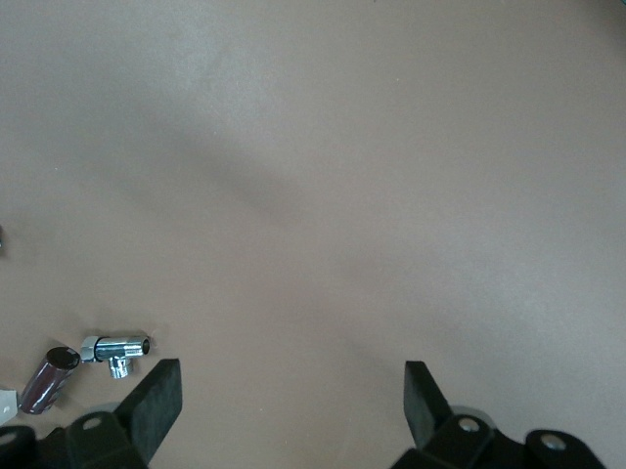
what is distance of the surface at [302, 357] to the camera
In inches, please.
Depth: 14.3 in.
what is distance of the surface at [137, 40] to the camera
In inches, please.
Depth: 12.8 in.
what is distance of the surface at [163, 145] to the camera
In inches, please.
Depth: 13.3 in.
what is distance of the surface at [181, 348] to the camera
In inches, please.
Depth: 14.5 in.
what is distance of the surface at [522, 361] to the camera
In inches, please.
Depth: 13.8 in.
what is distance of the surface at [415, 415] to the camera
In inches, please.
Depth: 5.2 in.
